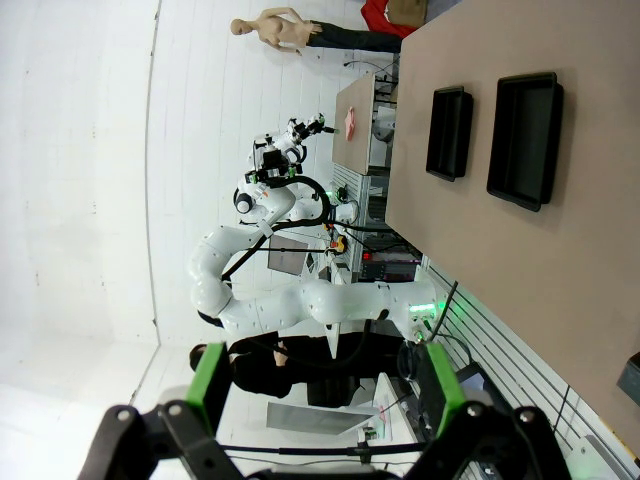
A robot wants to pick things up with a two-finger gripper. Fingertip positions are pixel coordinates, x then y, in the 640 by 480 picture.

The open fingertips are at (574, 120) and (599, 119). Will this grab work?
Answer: No

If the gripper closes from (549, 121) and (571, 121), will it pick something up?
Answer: Yes

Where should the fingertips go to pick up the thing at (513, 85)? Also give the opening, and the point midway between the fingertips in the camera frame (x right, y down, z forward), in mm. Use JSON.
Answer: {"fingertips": [[519, 213], [527, 187]], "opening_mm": 43, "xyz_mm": [300, -71, 469]}

